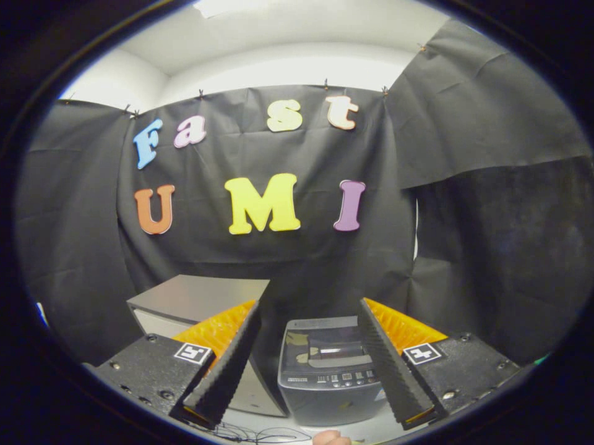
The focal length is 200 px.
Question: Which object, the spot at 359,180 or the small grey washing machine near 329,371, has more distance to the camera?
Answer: the spot at 359,180

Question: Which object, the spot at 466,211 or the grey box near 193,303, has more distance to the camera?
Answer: the spot at 466,211

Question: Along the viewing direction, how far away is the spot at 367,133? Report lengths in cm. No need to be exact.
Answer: 97 centimetres

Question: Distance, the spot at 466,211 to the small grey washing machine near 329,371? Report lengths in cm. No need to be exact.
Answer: 80 centimetres

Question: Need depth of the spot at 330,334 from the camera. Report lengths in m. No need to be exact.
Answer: 0.57 metres

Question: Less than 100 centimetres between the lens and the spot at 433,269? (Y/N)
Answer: Y

